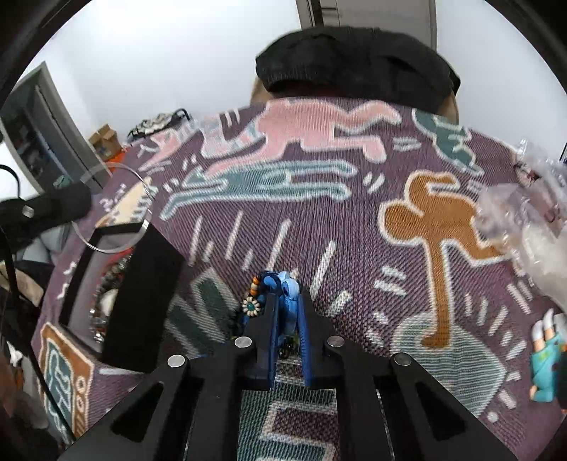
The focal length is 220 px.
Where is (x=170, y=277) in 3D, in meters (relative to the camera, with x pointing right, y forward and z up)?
(-0.102, 0.171, -0.029)

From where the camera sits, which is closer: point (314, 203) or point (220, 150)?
point (314, 203)

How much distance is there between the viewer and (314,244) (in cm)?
17.9

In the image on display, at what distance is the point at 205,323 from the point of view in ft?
0.51

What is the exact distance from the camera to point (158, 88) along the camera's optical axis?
1.21m

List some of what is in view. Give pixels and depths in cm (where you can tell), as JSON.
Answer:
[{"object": "bunched blue tassel", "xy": [284, 291], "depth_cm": 12.6}, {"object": "clear thin ring", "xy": [117, 209]}, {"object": "small round cream-and-teal flower bead", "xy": [252, 307], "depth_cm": 12.4}]

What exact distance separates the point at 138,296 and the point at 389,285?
0.614ft

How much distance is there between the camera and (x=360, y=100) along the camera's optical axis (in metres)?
0.26

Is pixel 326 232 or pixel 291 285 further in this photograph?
pixel 326 232

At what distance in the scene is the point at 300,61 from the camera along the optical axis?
0.35 meters

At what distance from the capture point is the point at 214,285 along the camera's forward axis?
17.3 centimetres

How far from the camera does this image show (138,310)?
12.9 centimetres

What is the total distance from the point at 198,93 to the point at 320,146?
1631 mm

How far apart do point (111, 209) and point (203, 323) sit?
300 mm

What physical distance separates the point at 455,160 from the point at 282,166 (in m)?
0.23

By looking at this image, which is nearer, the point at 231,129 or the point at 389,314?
the point at 389,314

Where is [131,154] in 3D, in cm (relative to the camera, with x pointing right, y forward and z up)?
(-35.0, 37.0, 20.2)

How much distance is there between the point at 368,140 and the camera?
251mm
